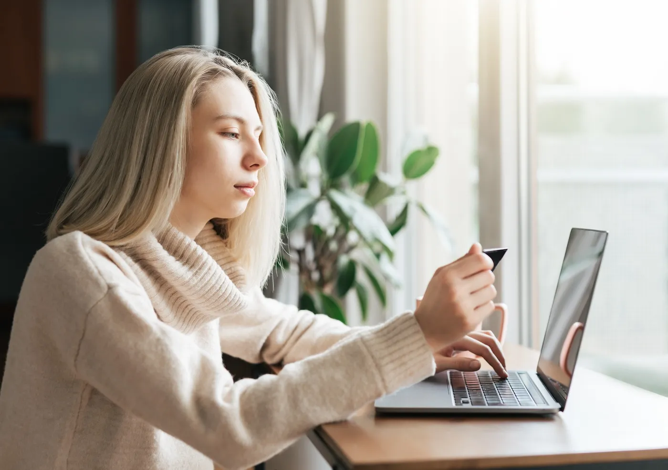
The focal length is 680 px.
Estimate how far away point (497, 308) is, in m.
1.212
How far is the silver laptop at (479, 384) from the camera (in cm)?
93.7
